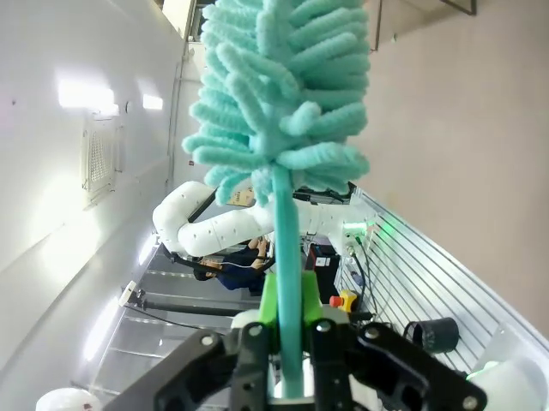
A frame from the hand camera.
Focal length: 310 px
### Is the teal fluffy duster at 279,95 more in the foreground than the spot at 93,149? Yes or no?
Yes

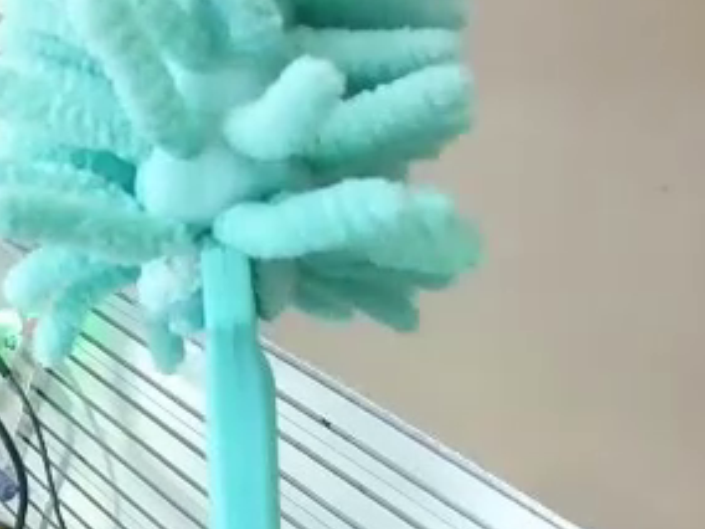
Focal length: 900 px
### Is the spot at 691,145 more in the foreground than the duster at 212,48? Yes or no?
No

